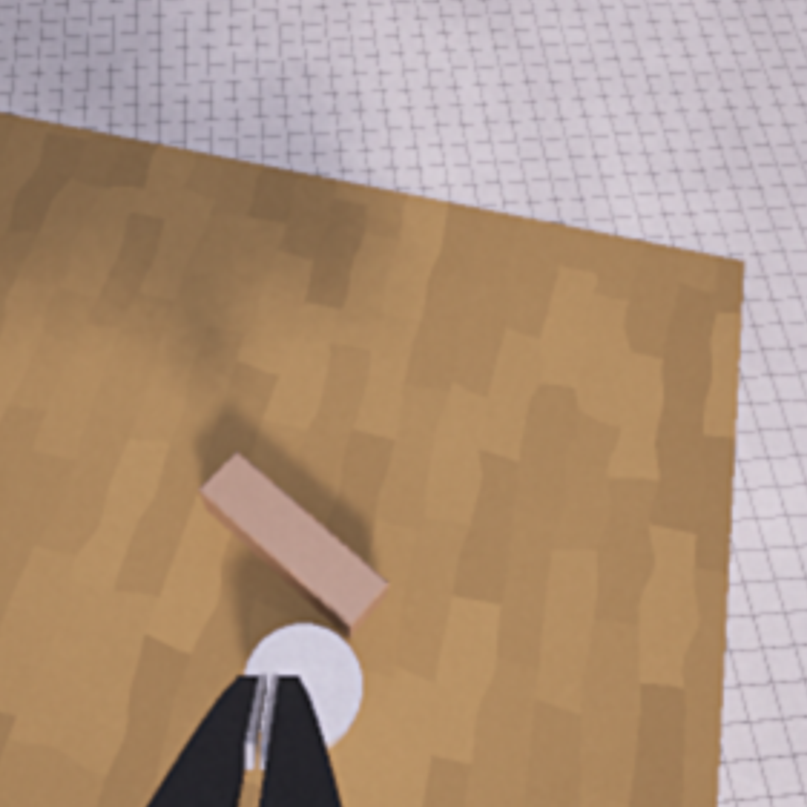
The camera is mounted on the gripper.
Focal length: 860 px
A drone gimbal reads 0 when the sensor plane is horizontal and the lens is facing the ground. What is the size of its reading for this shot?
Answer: 25°.
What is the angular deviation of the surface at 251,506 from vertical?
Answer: 89°.
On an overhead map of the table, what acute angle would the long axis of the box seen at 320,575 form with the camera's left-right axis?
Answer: 40°.
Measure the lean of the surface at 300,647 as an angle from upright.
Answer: 90°.
